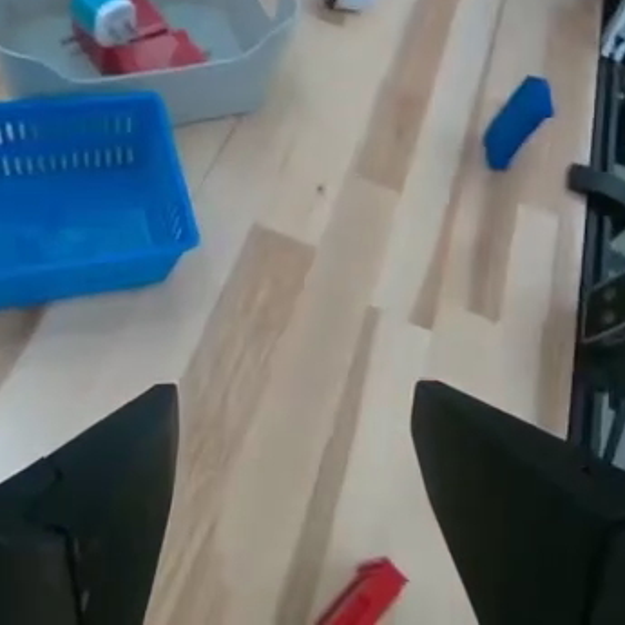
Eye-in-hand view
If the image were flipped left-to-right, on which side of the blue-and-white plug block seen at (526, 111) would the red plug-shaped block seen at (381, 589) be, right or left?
right
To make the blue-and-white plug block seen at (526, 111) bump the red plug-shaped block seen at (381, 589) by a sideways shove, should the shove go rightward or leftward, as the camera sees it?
leftward
